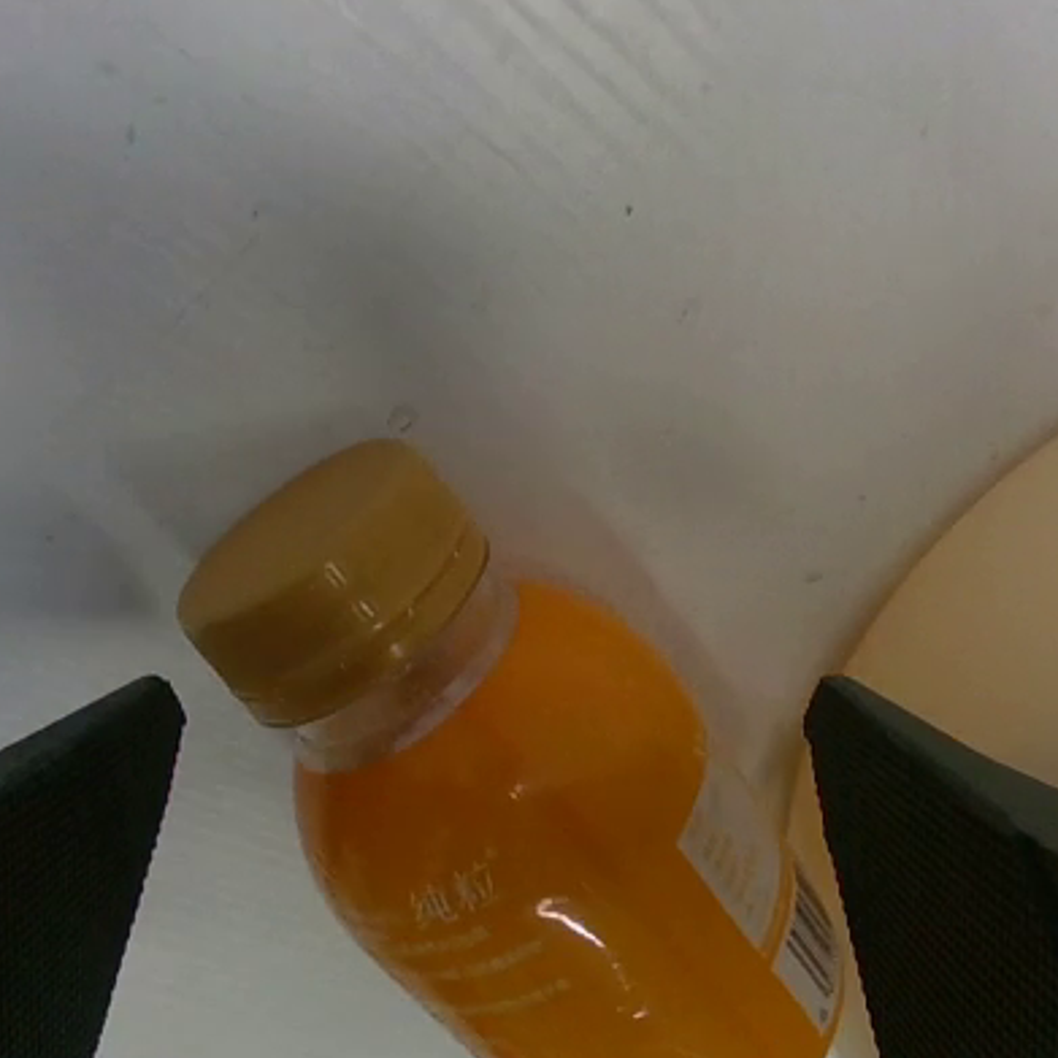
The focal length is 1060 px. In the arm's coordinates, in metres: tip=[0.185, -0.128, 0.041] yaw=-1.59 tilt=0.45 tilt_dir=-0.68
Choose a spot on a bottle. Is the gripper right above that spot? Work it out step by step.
Bottle: pixel (534, 867)
Going straight down, the gripper lands at: (478, 750)
Offset right in the image ≈ 0.002 m
Offset up in the image ≈ -0.006 m
Image right, in the arm's axes = (cos(yaw), sin(yaw)) = (cos(-1.59), sin(-1.59)) = (-0.019, -1.000)
Image up, in the arm's axes = (-sin(yaw), cos(yaw)) = (1.000, -0.019)
Move = offset right * image right + offset up * image up = 0.002 * (-0.019, -1.000) + (-0.006) * (1.000, -0.019) = (-0.006, -0.002) m
Target = tip + move = (0.185, -0.128) + (-0.006, -0.002) = (0.179, -0.130) m
Distance to move = sqrt((-0.006)^2 + (-0.002)^2) = 0.006 m
Lined up (within 0.02 m)? 0.006 < 0.02, so yes
